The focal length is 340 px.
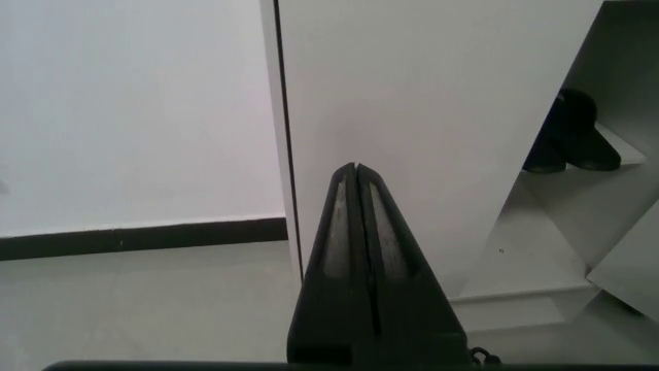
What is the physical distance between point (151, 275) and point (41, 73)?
436 mm

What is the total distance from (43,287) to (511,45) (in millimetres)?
952

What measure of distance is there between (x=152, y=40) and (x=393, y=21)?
0.420 m

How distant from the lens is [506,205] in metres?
0.704

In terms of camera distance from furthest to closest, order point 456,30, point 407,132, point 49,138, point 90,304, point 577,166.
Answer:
point 90,304 > point 49,138 > point 577,166 > point 407,132 > point 456,30

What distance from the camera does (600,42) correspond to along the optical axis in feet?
1.791

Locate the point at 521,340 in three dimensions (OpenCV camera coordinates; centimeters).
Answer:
(37.9, 29.8, 66.0)

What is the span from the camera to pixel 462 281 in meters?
0.514

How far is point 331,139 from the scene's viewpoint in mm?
304

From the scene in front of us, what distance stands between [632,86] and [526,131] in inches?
12.70

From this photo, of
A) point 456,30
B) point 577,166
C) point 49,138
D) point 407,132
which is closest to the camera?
point 456,30

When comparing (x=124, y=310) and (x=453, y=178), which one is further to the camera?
(x=124, y=310)

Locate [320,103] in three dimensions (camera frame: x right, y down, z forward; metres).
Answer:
(-0.006, -0.070, 0.279)

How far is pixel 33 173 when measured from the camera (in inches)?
25.31

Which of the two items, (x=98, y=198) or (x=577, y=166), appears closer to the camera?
(x=577, y=166)

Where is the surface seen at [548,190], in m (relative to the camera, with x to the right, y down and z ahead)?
(0.447, 0.003, 0.687)

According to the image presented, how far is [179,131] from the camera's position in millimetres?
611

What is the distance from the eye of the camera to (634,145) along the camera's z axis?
498 millimetres

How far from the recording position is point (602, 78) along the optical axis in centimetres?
54.5

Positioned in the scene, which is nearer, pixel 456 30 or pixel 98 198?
pixel 456 30

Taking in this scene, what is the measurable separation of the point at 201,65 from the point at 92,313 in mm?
555

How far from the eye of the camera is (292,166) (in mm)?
315

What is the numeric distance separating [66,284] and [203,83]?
1.832 ft
